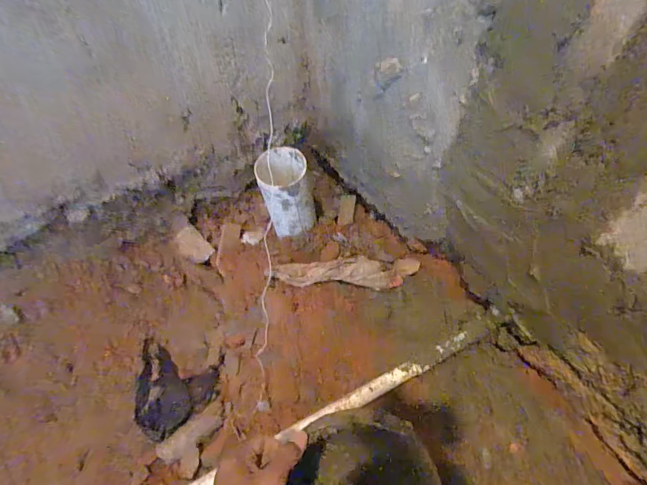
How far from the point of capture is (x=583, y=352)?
1.711ft

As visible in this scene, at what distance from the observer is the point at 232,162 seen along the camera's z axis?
32.78 inches

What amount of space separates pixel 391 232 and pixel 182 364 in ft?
1.534

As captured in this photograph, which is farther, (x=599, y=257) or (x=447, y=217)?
(x=447, y=217)

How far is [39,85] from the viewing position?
1.835 feet

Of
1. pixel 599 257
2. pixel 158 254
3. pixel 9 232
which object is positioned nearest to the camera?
pixel 599 257

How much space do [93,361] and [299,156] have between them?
502 millimetres

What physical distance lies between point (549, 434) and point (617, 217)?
40.2 cm

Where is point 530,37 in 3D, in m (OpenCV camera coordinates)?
(0.205, -0.203, 0.383)

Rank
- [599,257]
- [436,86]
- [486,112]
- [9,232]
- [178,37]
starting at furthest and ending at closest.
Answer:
[9,232] > [178,37] > [436,86] > [486,112] > [599,257]

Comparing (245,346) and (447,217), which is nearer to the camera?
(447,217)

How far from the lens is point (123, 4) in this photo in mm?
568

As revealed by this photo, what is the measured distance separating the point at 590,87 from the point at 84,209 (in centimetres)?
76.4

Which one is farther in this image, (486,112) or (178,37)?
(178,37)

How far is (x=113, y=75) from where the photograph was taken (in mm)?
621

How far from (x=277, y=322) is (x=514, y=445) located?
43.1 centimetres

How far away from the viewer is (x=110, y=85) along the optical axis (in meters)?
0.626

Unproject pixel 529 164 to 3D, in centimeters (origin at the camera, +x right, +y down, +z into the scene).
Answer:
(24.1, -9.2, 45.2)

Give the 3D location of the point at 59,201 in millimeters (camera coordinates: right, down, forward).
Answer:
(-422, -66, 688)

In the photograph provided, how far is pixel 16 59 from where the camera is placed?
0.511 m

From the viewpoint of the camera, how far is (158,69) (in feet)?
2.140

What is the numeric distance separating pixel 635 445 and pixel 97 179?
90.5 cm

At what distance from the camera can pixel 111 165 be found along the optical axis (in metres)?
0.702
